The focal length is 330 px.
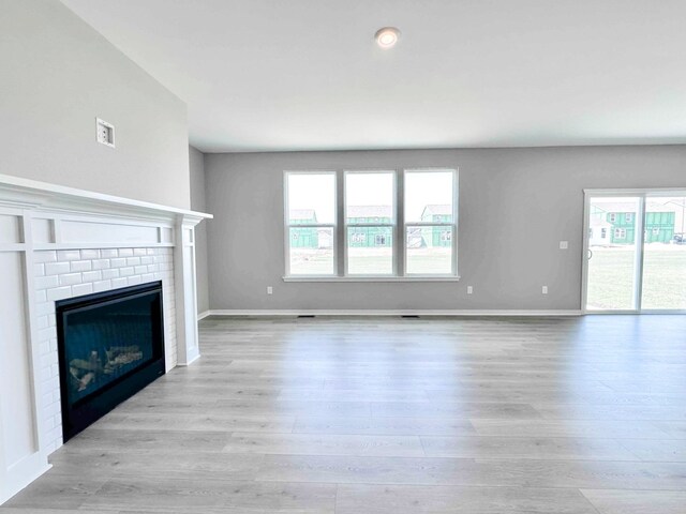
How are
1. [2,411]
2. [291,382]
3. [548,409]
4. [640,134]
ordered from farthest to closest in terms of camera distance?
[640,134], [291,382], [548,409], [2,411]

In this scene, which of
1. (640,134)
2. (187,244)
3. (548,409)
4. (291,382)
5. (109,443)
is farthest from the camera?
(640,134)

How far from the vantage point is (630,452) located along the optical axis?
178 centimetres

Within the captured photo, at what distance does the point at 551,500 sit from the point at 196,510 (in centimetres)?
156

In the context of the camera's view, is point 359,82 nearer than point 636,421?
No

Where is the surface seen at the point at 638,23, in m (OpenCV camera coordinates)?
(1.90, -1.51, 2.10)

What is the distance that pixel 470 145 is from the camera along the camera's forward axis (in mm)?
4840

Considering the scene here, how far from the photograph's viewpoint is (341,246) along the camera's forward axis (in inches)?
206

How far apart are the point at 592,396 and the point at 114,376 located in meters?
3.52

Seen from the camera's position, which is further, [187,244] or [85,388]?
[187,244]

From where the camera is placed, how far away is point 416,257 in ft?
17.1

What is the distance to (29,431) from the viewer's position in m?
1.61

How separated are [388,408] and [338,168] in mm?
3773

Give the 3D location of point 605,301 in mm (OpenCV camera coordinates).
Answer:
(4105, 697, 5121)

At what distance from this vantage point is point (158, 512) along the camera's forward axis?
1.41m

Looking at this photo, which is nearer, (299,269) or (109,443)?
(109,443)

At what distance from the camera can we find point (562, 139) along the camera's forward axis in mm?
4613

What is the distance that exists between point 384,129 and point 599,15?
2.31 metres

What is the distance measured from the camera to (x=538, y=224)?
16.6 feet

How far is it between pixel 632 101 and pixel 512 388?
10.3ft

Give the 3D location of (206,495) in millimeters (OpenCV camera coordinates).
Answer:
(-625, 1091, 1496)

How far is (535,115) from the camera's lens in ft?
12.0

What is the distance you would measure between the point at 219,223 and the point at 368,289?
2607 mm
